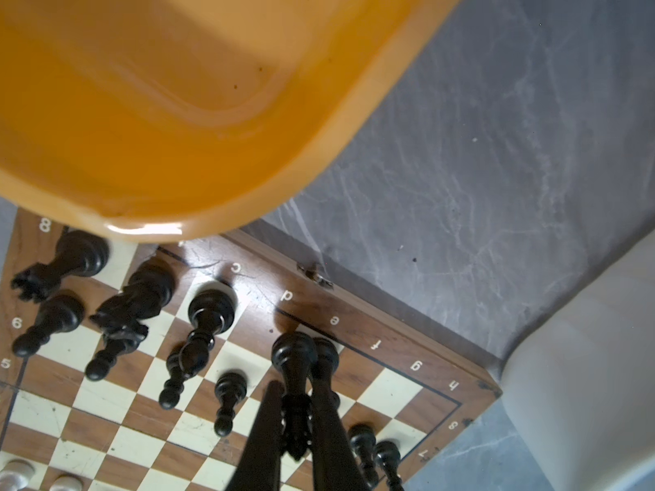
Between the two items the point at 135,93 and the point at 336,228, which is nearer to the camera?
the point at 135,93

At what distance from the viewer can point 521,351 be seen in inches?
6.40

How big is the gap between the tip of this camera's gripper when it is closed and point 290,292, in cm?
4.0

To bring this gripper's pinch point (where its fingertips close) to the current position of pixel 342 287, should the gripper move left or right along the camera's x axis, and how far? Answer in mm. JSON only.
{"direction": "right", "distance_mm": 18}

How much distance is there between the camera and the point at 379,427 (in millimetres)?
163

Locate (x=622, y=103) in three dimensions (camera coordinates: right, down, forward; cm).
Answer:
(12.0, -5.5, 12.7)

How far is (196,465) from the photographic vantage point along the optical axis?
0.516ft

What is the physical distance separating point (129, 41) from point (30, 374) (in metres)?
0.151

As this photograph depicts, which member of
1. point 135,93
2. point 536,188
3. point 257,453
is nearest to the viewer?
point 257,453

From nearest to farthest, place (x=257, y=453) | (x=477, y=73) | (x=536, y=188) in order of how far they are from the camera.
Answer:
(x=257, y=453)
(x=477, y=73)
(x=536, y=188)

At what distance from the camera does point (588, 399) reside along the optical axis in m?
0.129

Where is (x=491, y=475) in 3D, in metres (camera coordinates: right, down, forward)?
(0.118, 0.157, 0.220)

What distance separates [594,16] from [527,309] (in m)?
0.124

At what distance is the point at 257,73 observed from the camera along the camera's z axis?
0.098 metres

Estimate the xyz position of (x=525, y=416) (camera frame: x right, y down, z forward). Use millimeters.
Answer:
(97, 79, 151)

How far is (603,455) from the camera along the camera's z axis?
115mm

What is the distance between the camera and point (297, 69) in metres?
0.099

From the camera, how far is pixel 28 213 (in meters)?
0.094

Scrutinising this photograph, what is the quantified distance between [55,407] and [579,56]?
28.0 centimetres

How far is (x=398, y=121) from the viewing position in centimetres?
11.6

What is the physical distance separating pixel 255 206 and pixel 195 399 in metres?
0.130

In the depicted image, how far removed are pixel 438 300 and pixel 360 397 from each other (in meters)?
0.064

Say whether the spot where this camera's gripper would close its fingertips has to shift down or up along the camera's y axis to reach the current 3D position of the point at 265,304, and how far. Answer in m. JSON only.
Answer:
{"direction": "up", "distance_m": 0.023}

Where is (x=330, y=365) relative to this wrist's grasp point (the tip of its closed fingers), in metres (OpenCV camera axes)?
(0.013, 0.003, 0.034)

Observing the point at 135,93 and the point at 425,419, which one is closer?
the point at 135,93

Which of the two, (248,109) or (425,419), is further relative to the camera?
(425,419)

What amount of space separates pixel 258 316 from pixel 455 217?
101 millimetres
